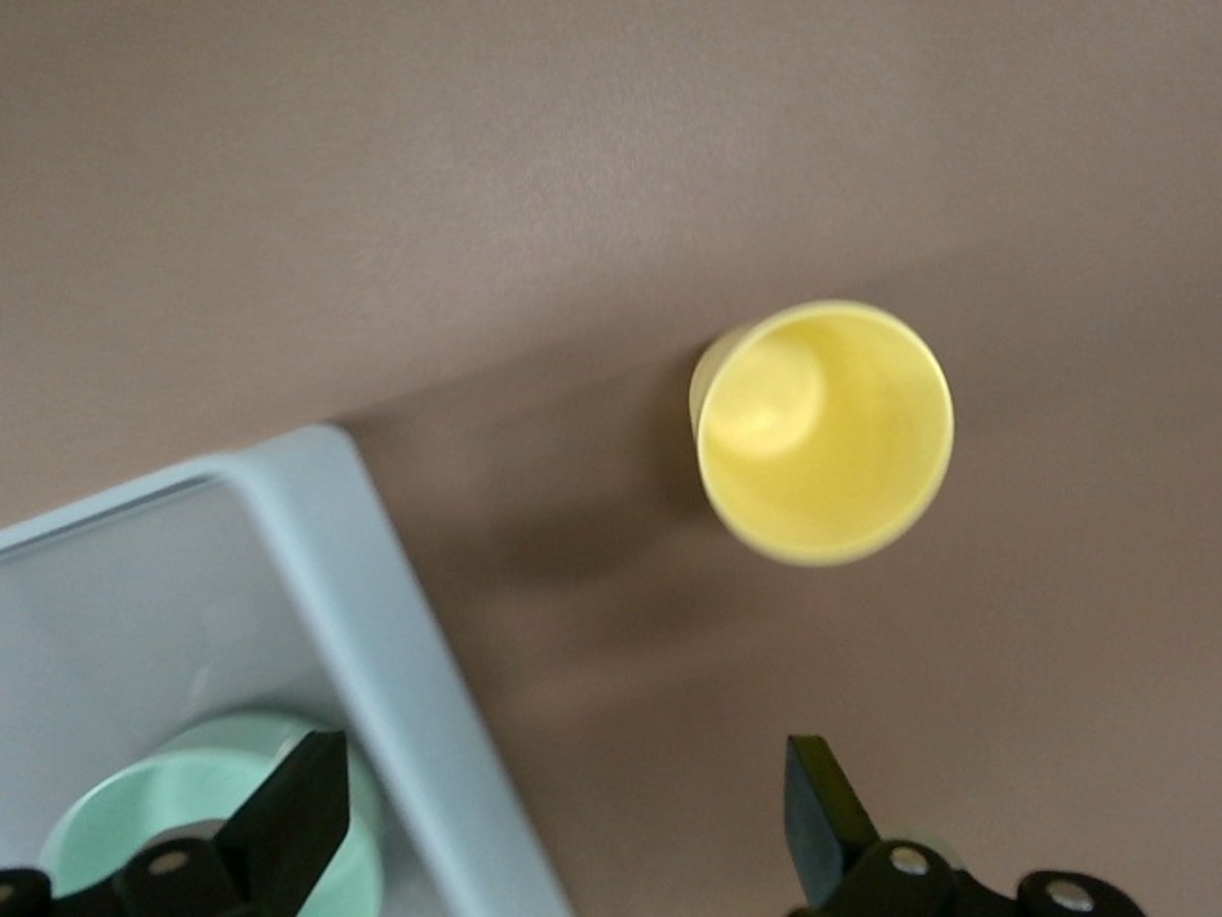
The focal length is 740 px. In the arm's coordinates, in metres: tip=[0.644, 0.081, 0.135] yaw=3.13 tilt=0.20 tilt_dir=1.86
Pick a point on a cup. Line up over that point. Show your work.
Cup: pixel (821, 402)
Spot straight below the gripper: (570, 518)
Error right in the picture ≈ 0.102 m
Error up in the picture ≈ 0.047 m
Picture right, in the arm's axes = (cos(yaw), sin(yaw)) = (cos(3.13), sin(3.13)) = (-1.000, 0.012)
Picture up, in the arm's axes = (-sin(yaw), cos(yaw)) = (-0.012, -1.000)
Move = error right × picture right + error up × picture up = 0.102 × (-1.000, 0.012) + 0.047 × (-0.012, -1.000) = (-0.103, -0.046) m
Goal = tip + move = (0.644, 0.081) + (-0.103, -0.046) = (0.541, 0.035) m
Length of the move = √((-0.103)² + (-0.046)²) = 0.113 m
Already lined up (within 0.02 m)? 0.113 ≥ 0.02, so no
